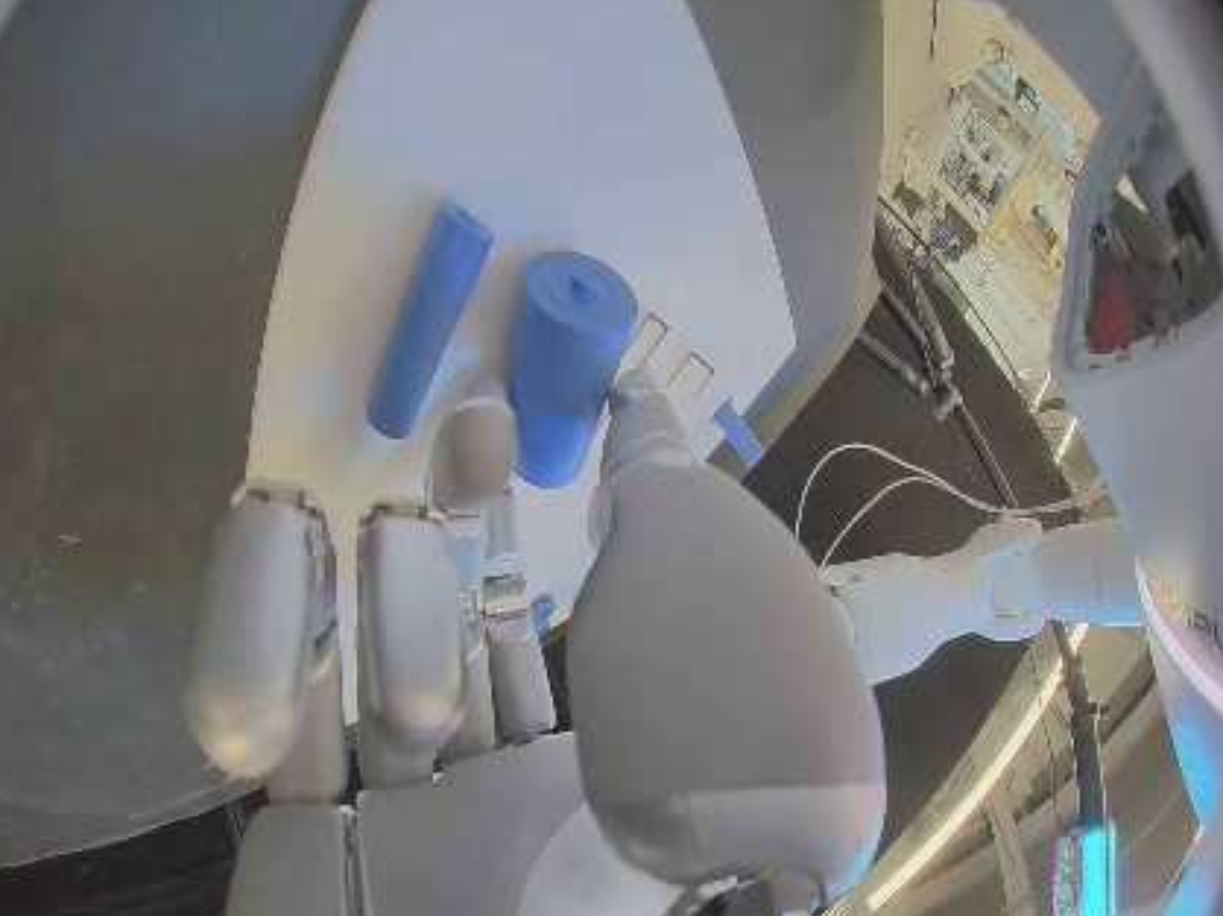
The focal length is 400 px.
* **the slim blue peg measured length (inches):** 2
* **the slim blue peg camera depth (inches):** 3
